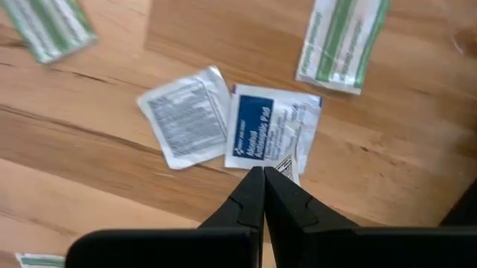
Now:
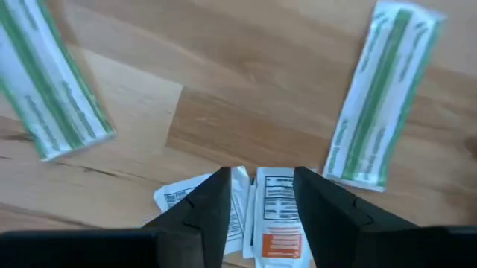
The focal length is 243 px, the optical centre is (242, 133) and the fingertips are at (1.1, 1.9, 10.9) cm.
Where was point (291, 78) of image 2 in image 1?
out of view
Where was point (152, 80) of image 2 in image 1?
out of view
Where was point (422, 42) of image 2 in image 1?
out of view
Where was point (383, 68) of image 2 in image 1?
out of view
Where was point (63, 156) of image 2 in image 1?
[55, 62]
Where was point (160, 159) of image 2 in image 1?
[140, 63]
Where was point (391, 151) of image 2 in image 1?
[370, 48]
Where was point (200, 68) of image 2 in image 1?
out of view
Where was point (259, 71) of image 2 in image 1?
out of view
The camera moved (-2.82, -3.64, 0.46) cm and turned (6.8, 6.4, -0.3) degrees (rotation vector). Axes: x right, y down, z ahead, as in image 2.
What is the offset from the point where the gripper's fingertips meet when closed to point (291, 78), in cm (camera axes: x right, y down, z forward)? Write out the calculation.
Same point in image 1: out of view, so can't triangulate
Depth ≈ 11.5 cm
Right of the camera = (x − centre x) × depth ÷ focal length = (291 − 242) × 11.5 ÷ 243 = 2.3 cm
Down from the camera = (y − centre y) × depth ÷ focal length = (78 − 133) × 11.5 ÷ 243 = -2.6 cm
From the fingertips = (right, down, depth) − fingertips = (2.3, -2.6, 11.5) − (1.1, 1.9, 10.9) = (1.2, -4.5, 0.6) cm
If I closed now, would that point be between the fingertips? no
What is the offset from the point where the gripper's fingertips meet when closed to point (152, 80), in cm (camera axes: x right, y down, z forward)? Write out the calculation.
Same point in image 1: out of view, so can't triangulate
Depth ≈ 11.3 cm
Right of the camera = (x − centre x) × depth ÷ focal length = (152 − 242) × 11.3 ÷ 243 = -4.2 cm
Down from the camera = (y − centre y) × depth ÷ focal length = (80 − 133) × 11.3 ÷ 243 = -2.5 cm
From the fingertips = (right, down, depth) − fingertips = (-4.2, -2.5, 11.3) − (1.1, 1.9, 10.9) = (-5.3, -4.4, 0.4) cm
If I closed now, would that point be between the fingertips? no
